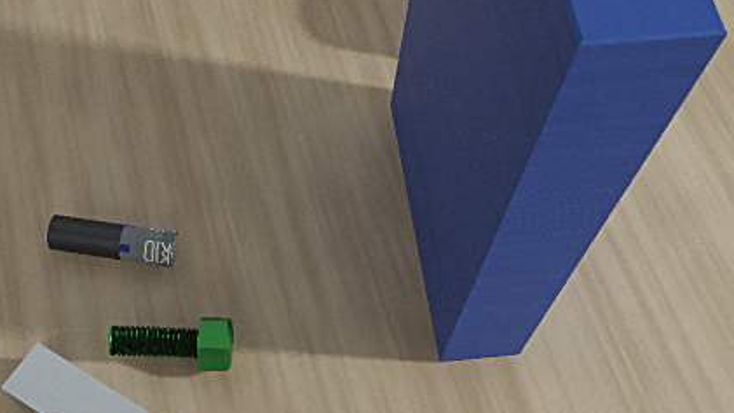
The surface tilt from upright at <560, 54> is 0°.
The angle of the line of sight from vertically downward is 31°.
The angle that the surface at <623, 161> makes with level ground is 90°.
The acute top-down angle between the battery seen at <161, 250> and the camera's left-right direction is 7°.
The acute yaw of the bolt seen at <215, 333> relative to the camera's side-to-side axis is 0°.
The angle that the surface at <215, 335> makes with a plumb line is 90°.
